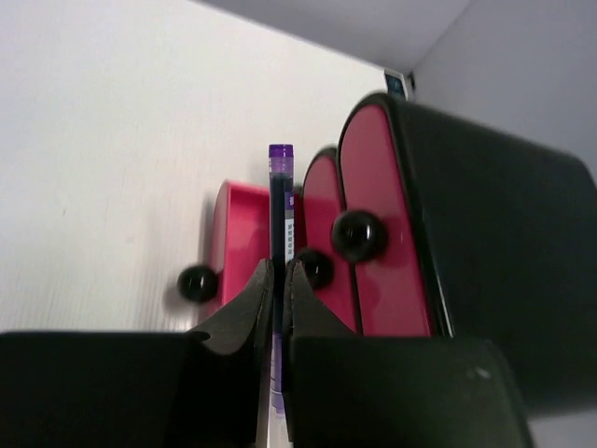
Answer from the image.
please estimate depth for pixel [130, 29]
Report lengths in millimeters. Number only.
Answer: 386
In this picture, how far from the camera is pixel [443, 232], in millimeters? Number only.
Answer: 182
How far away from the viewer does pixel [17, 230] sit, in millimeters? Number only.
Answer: 266
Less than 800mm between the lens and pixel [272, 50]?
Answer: yes
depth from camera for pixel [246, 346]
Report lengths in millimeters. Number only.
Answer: 68
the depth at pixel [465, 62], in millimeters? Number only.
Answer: 516
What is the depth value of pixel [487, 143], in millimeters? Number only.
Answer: 237
